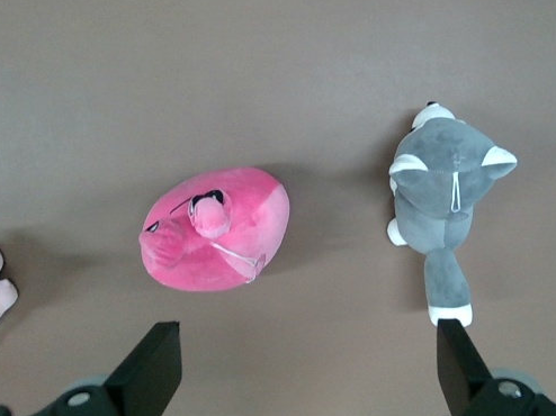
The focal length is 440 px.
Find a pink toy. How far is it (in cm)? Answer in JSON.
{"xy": [212, 234], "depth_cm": 43.1}
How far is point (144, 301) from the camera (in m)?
0.63
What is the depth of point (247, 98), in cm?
60.1
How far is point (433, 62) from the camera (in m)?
0.60
